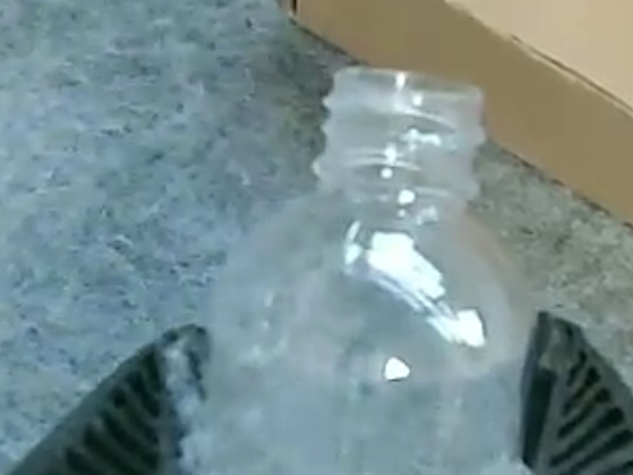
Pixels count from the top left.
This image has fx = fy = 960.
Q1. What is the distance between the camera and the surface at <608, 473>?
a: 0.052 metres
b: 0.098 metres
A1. b

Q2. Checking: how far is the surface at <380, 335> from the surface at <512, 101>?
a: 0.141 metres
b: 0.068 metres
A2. b

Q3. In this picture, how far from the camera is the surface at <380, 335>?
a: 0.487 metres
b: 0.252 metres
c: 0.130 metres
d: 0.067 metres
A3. c

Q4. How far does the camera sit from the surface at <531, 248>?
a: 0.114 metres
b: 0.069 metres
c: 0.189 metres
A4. c

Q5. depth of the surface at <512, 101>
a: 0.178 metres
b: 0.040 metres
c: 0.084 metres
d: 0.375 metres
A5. a

